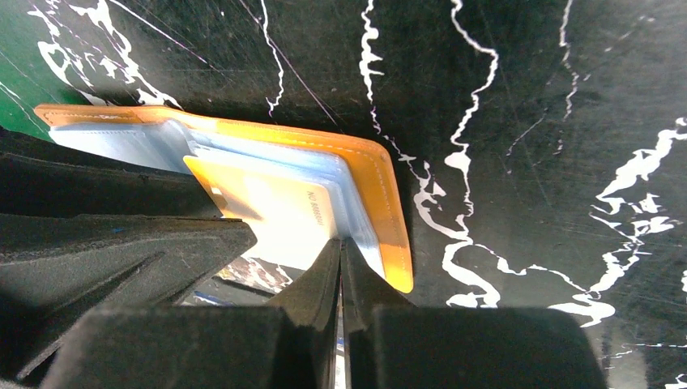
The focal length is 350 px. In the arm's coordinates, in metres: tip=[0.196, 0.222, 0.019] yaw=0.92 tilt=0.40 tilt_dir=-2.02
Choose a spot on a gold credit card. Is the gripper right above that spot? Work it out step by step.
Gold credit card: pixel (282, 204)
Where the gripper would land: (346, 228)
Gap right in the image: about -0.020 m
Gap up in the image: about 0.025 m
Image right, in the arm's axes = (cos(yaw), sin(yaw)) = (cos(0.92), sin(0.92)) = (0.606, 0.796)
Image up, in the arm's axes = (-sin(yaw), cos(yaw)) = (-0.796, 0.606)
Move = gap right * image right + gap up * image up = -0.020 * (0.606, 0.796) + 0.025 * (-0.796, 0.606) = (-0.032, -0.001) m
New position = tip + move = (0.196, 0.222) + (-0.032, -0.001) = (0.164, 0.221) m
Distance to move = sqrt((-0.032)^2 + (-0.001)^2) = 0.032 m
Lined up (within 0.02 m)? 0.032 >= 0.02, so no
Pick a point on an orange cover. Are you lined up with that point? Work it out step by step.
Orange cover: pixel (364, 153)
Where the gripper would land: (346, 228)
Gap right in the image: about 0.008 m
Gap up in the image: about 0.057 m
Image right, in the arm's axes = (cos(yaw), sin(yaw)) = (cos(0.92), sin(0.92)) = (0.606, 0.796)
Image up, in the arm's axes = (-sin(yaw), cos(yaw)) = (-0.796, 0.606)
Move = gap right * image right + gap up * image up = 0.008 * (0.606, 0.796) + 0.057 * (-0.796, 0.606) = (-0.041, 0.041) m
New position = tip + move = (0.196, 0.222) + (-0.041, 0.041) = (0.155, 0.263) m
Distance to move = sqrt((-0.041)^2 + 0.041^2) = 0.058 m
Lined up (within 0.02 m)? 0.058 >= 0.02, so no
